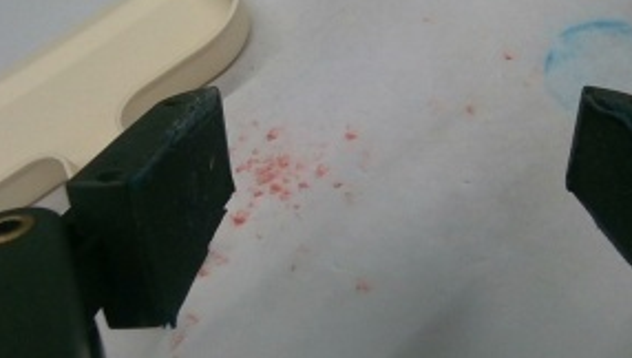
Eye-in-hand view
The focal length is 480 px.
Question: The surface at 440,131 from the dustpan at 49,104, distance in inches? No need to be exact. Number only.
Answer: 7

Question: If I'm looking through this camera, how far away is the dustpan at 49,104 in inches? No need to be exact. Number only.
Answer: 10

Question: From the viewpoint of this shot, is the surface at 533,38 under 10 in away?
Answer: yes

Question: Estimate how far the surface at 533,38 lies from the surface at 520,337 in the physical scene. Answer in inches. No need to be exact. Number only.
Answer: 4

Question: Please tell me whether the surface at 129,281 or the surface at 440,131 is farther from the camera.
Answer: surface at 440,131

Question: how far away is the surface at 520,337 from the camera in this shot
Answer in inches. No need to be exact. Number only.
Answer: 5

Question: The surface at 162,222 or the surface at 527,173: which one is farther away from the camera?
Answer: surface at 527,173

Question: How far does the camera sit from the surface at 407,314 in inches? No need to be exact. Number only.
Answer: 6

